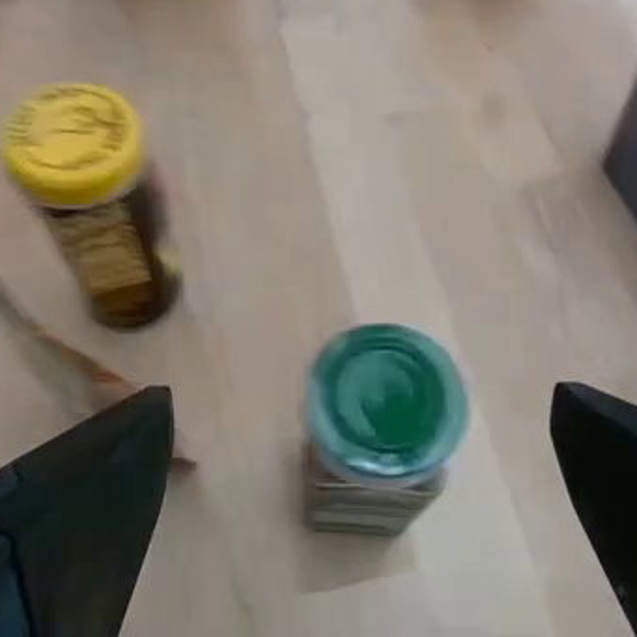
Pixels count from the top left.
If the arm must stay on the far side of the green lid from the yellow-lidded jar, which side of the green lid should it be on, left or right?

Right.

Counting sideways only, which of the yellow-lidded jar or the green lid sits farther from the right side of the frame?

The yellow-lidded jar.

